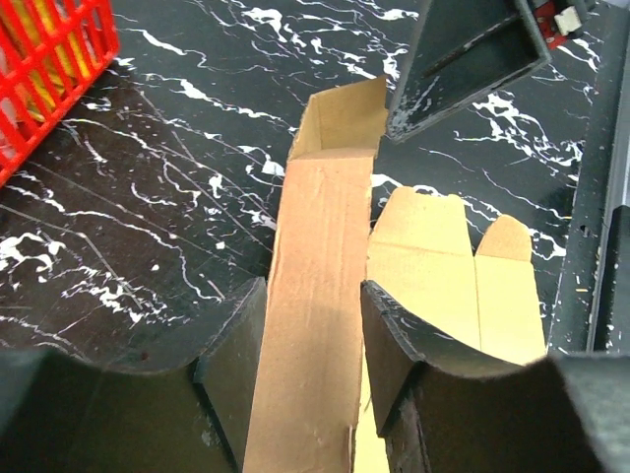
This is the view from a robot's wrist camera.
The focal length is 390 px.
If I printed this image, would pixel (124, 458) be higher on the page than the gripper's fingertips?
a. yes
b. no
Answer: b
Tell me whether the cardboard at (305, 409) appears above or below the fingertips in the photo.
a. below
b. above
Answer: a
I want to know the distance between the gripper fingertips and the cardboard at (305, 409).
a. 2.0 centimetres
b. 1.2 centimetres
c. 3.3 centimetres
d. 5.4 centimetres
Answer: d
